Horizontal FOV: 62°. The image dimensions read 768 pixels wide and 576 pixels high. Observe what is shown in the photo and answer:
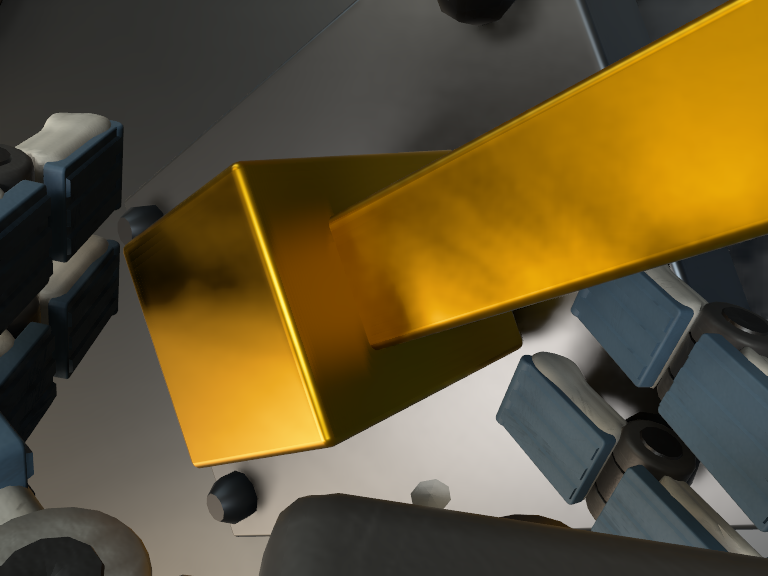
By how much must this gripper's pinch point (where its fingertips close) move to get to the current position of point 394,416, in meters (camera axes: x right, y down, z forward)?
(0.006, 0.043, 0.056)

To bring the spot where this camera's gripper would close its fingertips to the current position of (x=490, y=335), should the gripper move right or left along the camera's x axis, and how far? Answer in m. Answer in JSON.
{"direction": "right", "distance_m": 0.028}

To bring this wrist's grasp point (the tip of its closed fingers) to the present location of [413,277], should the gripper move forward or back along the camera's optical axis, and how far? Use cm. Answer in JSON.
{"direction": "back", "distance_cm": 3.6}

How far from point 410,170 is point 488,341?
0.04 meters

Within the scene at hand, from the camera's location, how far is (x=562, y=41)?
0.483 feet

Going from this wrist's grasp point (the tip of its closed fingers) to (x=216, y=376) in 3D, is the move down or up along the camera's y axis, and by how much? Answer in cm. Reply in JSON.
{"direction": "down", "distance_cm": 2.0}

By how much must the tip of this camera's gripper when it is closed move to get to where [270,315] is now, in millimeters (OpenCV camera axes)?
(-18, 7, -35)

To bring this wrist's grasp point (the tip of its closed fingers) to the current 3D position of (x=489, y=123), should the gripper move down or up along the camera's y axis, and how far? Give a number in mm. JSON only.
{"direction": "up", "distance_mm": 40}

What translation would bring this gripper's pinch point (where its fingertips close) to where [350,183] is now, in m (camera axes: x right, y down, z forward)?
(-0.005, -0.019, -0.017)

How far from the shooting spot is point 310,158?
5.02 inches

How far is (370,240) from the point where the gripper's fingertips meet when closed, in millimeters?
32

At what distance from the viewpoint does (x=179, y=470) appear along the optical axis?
0.39 meters

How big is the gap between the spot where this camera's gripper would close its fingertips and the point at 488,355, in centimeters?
3.2

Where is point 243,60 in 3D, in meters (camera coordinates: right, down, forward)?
(-0.061, -0.099, 0.280)

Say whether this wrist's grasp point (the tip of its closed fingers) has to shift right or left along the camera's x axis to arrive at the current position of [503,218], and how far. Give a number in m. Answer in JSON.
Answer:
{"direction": "right", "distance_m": 0.021}

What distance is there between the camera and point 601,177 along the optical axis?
8.9 cm

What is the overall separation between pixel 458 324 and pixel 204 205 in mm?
53

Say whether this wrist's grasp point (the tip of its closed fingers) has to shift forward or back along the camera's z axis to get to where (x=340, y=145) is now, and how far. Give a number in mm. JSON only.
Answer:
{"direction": "forward", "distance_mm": 48}

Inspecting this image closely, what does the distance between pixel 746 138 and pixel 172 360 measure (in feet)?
0.38

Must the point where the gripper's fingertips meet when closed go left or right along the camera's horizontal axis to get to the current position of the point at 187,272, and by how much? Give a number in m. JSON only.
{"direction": "left", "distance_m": 0.037}
